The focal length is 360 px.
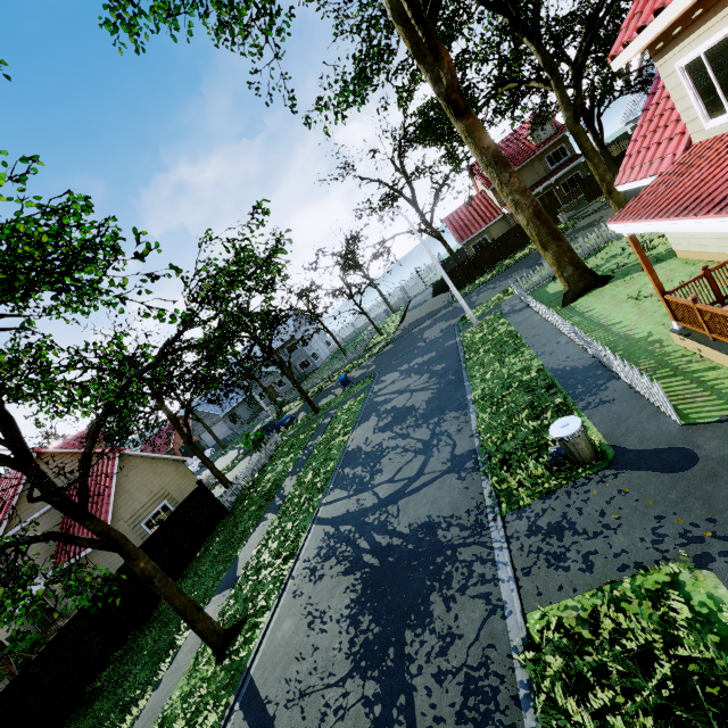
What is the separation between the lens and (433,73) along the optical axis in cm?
1461

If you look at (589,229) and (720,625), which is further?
(589,229)

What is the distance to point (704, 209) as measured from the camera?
5473 mm

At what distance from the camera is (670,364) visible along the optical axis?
854 cm

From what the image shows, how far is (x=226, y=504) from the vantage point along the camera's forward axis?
2191 centimetres

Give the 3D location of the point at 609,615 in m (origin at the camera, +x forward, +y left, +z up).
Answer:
(5.16, -3.48, -3.57)

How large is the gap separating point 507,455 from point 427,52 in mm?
15559

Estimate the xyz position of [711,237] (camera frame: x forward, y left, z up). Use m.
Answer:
(10.41, -9.94, 3.63)

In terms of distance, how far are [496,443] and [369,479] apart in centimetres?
530

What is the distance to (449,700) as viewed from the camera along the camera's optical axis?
5.59 m

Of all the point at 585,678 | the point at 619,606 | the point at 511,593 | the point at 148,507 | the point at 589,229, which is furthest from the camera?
the point at 589,229

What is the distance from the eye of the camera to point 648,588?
5.12 meters

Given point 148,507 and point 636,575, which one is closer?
point 636,575

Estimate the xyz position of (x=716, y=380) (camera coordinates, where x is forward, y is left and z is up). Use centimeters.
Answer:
(732, -708, -33)

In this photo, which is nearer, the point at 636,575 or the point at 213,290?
the point at 636,575

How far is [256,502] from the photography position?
19234 mm

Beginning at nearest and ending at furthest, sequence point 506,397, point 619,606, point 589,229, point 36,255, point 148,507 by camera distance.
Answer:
point 619,606
point 36,255
point 506,397
point 148,507
point 589,229

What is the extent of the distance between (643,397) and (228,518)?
63.4 feet

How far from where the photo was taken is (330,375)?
42031mm

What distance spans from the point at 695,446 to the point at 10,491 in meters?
30.3

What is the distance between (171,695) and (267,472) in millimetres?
13010

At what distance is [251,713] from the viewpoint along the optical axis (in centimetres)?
777

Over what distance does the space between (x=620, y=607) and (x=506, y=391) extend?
25.6 feet
